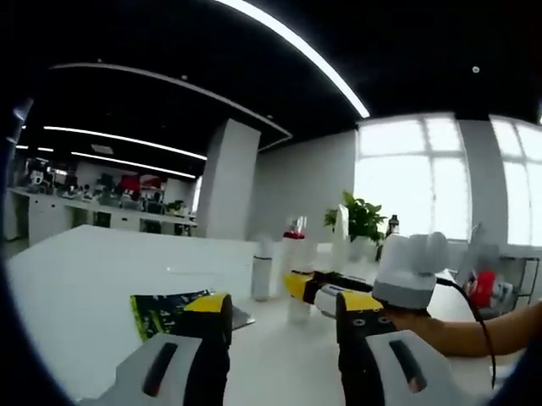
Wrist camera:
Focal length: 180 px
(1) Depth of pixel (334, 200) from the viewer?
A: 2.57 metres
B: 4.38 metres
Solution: A
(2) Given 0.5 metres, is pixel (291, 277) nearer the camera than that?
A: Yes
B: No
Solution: A
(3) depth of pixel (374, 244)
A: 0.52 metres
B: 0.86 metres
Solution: B
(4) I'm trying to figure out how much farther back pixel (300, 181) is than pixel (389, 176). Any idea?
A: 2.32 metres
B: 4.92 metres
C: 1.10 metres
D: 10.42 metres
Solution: C
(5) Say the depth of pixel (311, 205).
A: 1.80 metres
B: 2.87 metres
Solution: B
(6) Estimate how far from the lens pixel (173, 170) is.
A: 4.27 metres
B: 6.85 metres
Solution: A
